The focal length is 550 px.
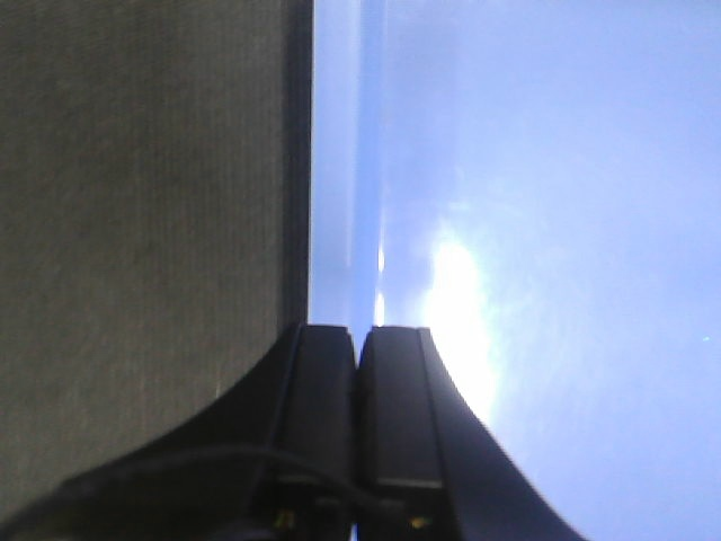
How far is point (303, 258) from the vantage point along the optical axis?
212 millimetres

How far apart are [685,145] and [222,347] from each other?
0.19 m

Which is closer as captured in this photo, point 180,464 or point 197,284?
point 180,464

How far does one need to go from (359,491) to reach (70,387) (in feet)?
0.58

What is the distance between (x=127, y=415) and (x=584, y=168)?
7.66 inches

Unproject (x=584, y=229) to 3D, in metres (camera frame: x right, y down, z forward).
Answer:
(0.087, -0.006, 0.207)

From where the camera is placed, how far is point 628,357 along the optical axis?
211 millimetres

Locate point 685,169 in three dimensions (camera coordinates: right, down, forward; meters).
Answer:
(0.124, -0.028, 0.207)

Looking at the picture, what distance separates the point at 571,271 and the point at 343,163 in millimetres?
97

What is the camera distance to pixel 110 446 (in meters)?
0.22

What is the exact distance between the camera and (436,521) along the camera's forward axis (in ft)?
0.22

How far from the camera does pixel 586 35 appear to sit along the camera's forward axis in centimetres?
20.3

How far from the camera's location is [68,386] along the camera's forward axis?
21.2 cm

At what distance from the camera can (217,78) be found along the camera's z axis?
20.3 centimetres

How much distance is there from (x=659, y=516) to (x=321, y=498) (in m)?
0.20

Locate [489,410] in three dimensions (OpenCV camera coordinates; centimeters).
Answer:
(5.4, 6.3, 21.4)

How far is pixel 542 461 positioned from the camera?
21.5cm

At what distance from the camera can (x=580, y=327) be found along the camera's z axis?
210mm

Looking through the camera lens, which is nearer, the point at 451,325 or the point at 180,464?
the point at 180,464

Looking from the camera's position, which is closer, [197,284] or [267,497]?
[267,497]

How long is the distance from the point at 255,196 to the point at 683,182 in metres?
0.16
